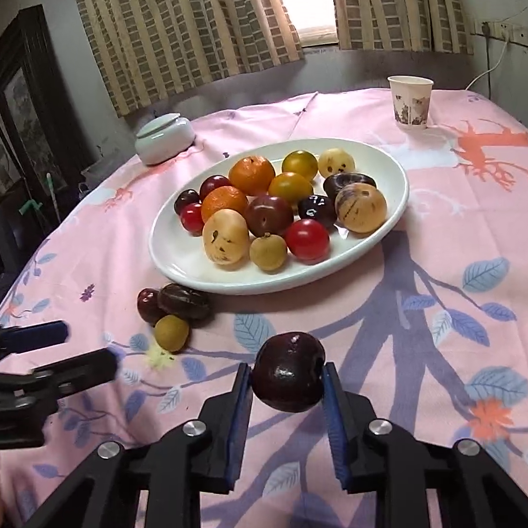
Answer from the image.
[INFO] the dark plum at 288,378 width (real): 2.9 centimetres
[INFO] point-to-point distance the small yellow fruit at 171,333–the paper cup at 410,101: 44.6 centimetres
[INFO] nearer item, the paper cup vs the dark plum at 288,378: The dark plum
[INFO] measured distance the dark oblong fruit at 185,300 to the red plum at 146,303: 4.5 centimetres
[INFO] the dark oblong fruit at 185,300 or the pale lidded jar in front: The dark oblong fruit
